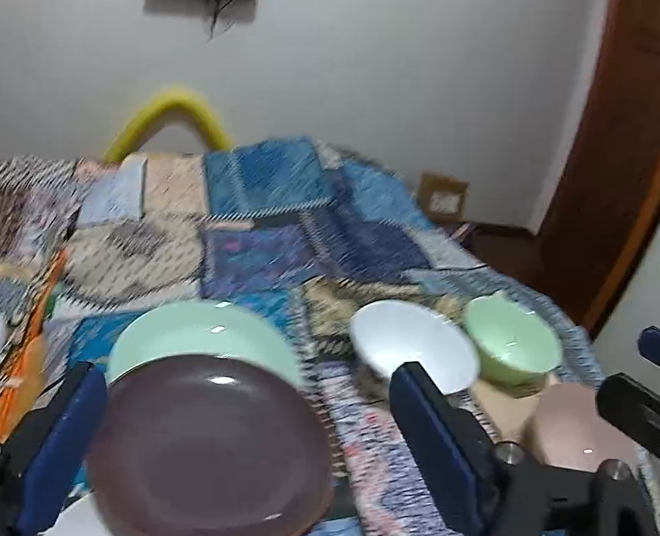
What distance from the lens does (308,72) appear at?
5.068 feet

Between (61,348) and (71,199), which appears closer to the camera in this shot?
(61,348)

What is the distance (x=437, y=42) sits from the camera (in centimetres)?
162.2

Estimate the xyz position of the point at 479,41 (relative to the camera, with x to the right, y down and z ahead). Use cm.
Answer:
(75.6, -104.0, 167.3)

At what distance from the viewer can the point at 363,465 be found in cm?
32.9

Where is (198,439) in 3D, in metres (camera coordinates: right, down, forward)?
(-0.101, 0.140, 0.303)

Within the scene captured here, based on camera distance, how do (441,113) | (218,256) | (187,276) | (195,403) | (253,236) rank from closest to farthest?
(195,403)
(187,276)
(218,256)
(253,236)
(441,113)

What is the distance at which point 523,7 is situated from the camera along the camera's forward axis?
1621mm

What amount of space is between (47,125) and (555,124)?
2594 millimetres

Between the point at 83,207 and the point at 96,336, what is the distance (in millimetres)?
421

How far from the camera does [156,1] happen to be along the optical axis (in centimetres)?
118.9

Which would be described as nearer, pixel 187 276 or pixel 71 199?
pixel 187 276

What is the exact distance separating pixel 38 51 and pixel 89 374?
5.413ft

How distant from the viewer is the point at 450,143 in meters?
1.951

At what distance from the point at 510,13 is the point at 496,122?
0.580 metres

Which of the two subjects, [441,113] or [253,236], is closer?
[253,236]

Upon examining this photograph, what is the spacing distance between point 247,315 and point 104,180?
574 millimetres

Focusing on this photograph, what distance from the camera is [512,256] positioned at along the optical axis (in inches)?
89.74

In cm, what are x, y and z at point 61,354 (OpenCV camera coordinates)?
(-28.8, 9.9, 38.0)

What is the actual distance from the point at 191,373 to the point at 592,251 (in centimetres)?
226.9

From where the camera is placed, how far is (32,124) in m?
1.257

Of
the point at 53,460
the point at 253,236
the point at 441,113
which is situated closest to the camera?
the point at 53,460

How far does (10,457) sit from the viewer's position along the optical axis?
61 mm
